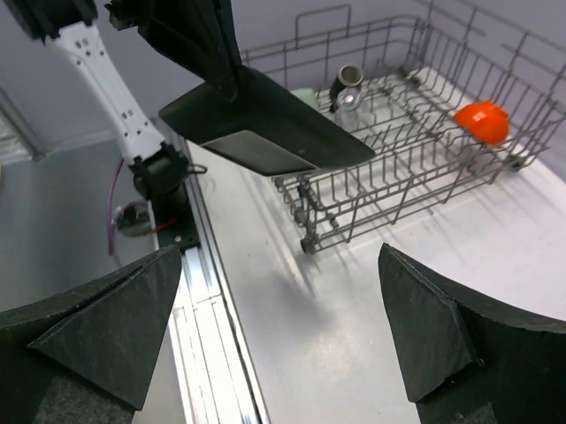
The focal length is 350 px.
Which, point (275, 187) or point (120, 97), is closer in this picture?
point (120, 97)

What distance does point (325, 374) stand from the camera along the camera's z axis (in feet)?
1.583

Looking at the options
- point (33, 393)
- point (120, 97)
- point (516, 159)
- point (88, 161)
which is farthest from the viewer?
point (88, 161)

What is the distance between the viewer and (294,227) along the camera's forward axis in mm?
638

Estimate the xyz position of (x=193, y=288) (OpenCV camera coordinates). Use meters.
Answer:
(-0.157, 0.127, 0.565)

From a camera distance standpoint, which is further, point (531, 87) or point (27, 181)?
point (27, 181)

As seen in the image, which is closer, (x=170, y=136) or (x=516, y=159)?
(x=516, y=159)

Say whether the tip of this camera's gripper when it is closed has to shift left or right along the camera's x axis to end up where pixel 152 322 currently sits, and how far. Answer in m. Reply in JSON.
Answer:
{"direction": "left", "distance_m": 0.042}

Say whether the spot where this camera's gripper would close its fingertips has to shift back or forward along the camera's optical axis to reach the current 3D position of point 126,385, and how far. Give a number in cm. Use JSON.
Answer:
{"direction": "back", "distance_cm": 4.8}

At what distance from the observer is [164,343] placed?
20.12 inches

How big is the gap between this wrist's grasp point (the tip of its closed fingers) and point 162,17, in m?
0.211

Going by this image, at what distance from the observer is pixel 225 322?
53.0 cm

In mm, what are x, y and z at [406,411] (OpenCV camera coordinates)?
(154, 265, 454)

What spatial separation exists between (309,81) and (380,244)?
1.537 feet

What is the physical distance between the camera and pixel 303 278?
0.575 metres

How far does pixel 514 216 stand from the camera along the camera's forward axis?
0.647 metres

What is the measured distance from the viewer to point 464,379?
7.5cm

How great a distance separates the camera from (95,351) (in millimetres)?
86

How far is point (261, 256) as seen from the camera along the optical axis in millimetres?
601

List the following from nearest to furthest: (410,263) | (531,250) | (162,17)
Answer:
(410,263) → (162,17) → (531,250)

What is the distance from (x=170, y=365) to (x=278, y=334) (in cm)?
15.9

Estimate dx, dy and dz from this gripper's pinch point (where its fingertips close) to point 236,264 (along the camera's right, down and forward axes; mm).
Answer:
(-85, 74, 443)

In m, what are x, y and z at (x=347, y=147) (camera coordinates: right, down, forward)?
(0.058, -0.064, 0.350)

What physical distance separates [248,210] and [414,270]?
0.567 meters

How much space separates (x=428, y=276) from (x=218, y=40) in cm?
22.8

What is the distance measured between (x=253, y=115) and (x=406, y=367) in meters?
0.247

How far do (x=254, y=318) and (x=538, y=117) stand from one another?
2.125ft
